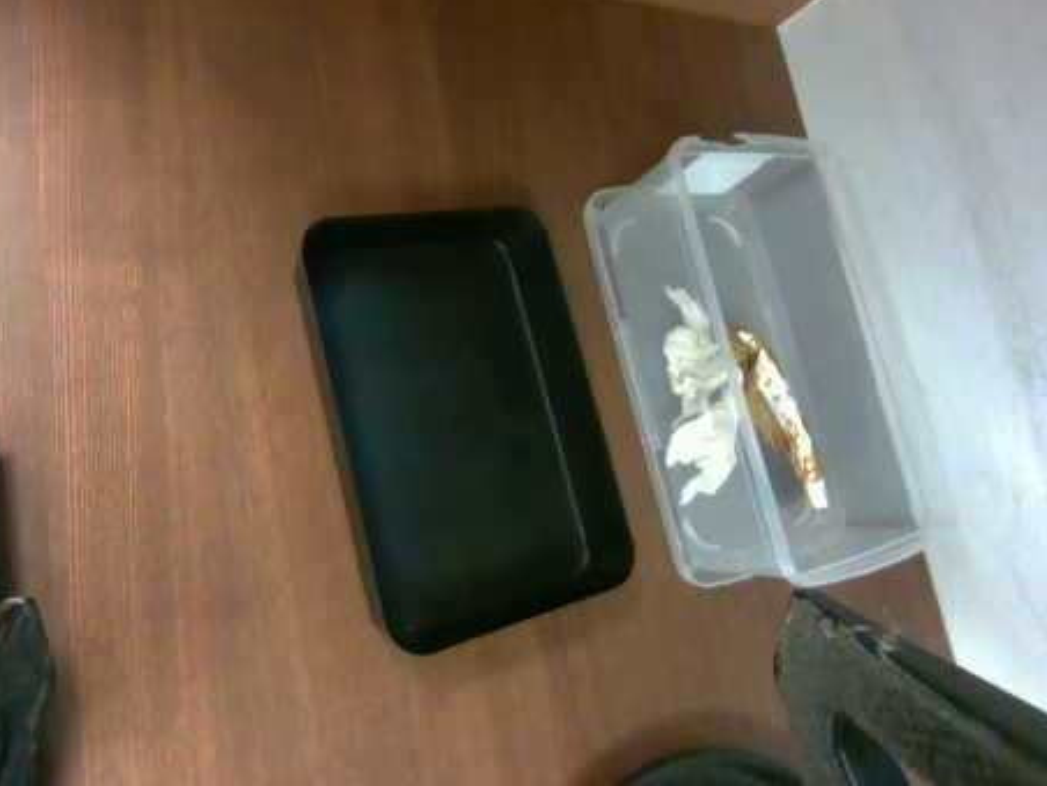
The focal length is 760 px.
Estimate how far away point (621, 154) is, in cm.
64.4
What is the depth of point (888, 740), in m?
0.07
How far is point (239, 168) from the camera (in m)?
0.49
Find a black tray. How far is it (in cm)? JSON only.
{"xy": [469, 439], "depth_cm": 51.5}
